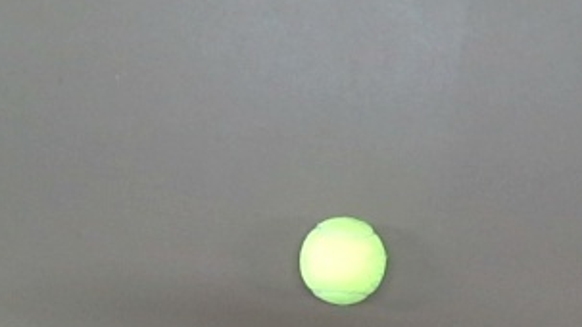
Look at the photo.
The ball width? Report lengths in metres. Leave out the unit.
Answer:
0.066
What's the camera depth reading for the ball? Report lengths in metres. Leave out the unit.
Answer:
0.548
